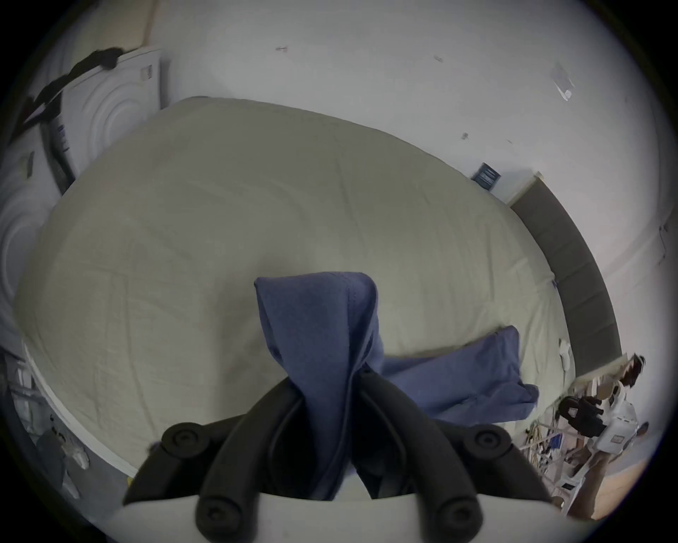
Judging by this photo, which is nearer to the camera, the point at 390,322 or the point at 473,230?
the point at 390,322

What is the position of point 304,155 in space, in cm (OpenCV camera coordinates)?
(-9.3, -31.0, 47.0)

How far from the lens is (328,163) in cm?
48.0

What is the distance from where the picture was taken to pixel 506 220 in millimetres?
791

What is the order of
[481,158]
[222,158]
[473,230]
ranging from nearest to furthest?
[222,158] < [473,230] < [481,158]

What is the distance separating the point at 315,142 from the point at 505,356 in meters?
0.736

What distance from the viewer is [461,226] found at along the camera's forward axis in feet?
1.780

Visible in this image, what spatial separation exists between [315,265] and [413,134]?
93.6 centimetres

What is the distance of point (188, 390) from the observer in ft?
0.540

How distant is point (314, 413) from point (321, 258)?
25.6cm

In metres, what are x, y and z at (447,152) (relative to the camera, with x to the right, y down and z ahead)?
(0.579, -0.642, 0.854)

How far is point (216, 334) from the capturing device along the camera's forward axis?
0.211 m

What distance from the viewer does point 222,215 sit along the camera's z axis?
0.297 meters

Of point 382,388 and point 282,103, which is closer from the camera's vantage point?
point 382,388

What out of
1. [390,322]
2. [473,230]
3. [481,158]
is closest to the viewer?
[390,322]

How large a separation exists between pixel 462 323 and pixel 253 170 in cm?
54.2

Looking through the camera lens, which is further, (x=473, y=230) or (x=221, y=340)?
(x=473, y=230)

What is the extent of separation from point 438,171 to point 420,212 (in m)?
0.465

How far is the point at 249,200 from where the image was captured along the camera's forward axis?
33.1cm

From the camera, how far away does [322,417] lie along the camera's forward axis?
7.4 cm

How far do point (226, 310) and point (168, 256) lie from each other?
5.33 inches

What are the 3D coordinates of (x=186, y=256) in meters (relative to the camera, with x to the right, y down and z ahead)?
(-0.227, -0.023, 0.242)

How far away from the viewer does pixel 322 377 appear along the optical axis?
80 mm
